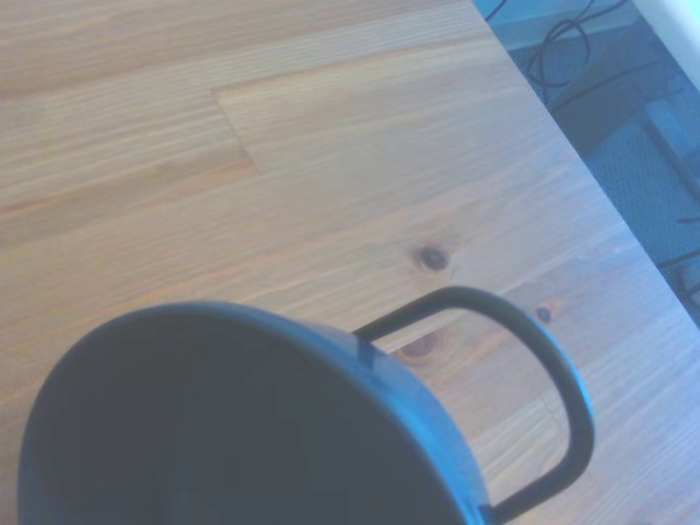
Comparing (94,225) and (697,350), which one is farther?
(697,350)

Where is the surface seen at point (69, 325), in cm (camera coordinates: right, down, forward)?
(-9.5, 2.0, 23.2)

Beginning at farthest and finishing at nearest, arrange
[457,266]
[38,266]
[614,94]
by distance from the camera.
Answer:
[614,94] → [457,266] → [38,266]

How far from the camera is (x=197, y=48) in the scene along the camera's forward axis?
306 mm

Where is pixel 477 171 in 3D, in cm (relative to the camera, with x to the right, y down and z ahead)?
(6.5, -4.8, 34.0)

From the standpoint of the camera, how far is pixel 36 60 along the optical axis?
0.272m

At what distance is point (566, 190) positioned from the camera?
0.359m

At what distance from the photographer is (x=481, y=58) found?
0.381 m

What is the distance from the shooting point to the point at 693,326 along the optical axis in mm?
350

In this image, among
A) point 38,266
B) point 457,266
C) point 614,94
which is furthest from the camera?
point 614,94

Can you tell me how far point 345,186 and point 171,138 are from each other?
78 millimetres

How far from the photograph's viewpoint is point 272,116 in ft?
1.003

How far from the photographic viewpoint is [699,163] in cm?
171.4

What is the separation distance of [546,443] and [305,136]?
0.560 feet

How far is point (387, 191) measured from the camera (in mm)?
312

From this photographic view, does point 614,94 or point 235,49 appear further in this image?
point 614,94

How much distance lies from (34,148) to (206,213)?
6.7 cm

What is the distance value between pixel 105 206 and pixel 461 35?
228 millimetres

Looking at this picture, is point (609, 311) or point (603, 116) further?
point (603, 116)

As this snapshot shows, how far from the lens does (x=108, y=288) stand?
0.243 metres

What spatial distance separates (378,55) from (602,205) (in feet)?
0.471

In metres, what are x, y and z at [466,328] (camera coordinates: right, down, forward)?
(0.052, 0.028, 0.295)

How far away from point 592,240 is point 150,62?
231 mm
